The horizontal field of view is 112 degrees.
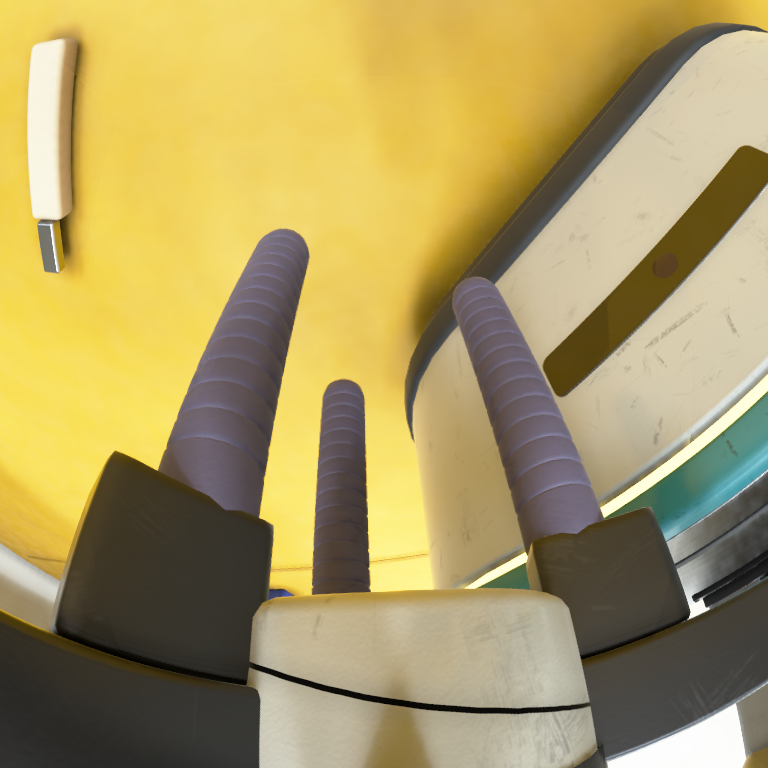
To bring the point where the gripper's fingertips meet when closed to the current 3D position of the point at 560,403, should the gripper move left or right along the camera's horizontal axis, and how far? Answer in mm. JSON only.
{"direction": "right", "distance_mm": 77}

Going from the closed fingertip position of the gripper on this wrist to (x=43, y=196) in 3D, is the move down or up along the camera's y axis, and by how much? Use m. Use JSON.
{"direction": "up", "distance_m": 0.123}

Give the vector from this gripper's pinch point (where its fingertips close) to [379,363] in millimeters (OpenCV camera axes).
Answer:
(1, 6, 241)

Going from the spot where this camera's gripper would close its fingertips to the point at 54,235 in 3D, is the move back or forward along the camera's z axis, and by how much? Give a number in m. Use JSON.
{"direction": "forward", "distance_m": 0.089}

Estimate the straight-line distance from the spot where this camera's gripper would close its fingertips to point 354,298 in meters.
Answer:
0.196

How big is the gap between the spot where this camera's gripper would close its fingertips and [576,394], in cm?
8.7

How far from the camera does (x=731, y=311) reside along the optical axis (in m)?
0.091

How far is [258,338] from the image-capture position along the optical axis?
71 millimetres

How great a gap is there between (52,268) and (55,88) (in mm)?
155

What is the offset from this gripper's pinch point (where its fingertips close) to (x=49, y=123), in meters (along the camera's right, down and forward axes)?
(-0.239, -0.164, 0.027)

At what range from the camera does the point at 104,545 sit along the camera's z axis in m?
0.031

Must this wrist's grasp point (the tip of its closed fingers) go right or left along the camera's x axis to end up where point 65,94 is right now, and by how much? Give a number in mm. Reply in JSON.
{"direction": "left", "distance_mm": 226}

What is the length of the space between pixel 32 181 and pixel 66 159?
1.37 inches

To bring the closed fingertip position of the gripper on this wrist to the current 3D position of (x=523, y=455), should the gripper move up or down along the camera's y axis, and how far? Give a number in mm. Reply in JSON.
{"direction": "down", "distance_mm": 41}

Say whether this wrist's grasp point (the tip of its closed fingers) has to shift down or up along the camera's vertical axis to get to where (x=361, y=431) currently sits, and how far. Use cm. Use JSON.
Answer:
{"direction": "down", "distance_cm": 4.3}

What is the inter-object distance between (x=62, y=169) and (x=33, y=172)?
0.028 meters

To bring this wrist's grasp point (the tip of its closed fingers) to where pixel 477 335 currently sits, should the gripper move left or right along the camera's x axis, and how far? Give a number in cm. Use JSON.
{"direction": "right", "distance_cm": 3.2}

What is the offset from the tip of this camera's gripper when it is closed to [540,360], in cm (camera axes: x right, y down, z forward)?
(7.6, 1.5, 2.9)

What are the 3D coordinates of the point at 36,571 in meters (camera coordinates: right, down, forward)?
(-1.317, 0.711, 0.948)

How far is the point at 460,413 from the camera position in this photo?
0.207m
